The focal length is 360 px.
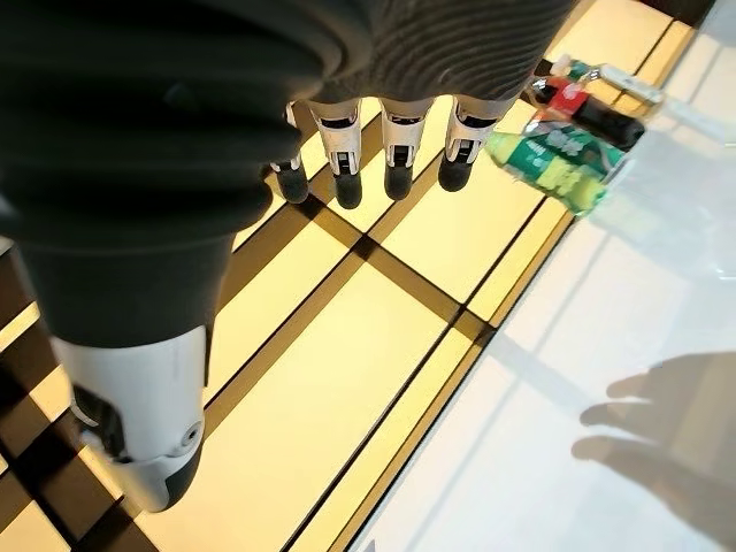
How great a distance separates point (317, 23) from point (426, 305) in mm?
543

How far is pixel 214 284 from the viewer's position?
0.06 metres

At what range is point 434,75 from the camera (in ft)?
0.28

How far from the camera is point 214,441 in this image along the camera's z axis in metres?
0.51

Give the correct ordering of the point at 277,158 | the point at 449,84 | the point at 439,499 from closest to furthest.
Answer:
the point at 277,158
the point at 449,84
the point at 439,499

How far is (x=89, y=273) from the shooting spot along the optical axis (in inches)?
1.99

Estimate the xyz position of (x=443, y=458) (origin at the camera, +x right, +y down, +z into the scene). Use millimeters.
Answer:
(114, 203, 448)

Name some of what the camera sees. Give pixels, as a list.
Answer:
- bottles [565, 139]

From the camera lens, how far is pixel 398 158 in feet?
0.53

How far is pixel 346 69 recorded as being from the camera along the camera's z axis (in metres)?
0.07

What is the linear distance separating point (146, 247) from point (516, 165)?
583 millimetres

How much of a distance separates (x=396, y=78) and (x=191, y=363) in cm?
7.8

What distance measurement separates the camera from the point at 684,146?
530mm

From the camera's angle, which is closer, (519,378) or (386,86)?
(386,86)

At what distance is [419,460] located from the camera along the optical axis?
45.3 centimetres

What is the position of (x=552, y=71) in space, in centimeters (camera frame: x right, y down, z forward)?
(32.0, -35.1, 57.5)

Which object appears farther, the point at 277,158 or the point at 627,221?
the point at 627,221

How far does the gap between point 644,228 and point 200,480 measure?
69.7 cm
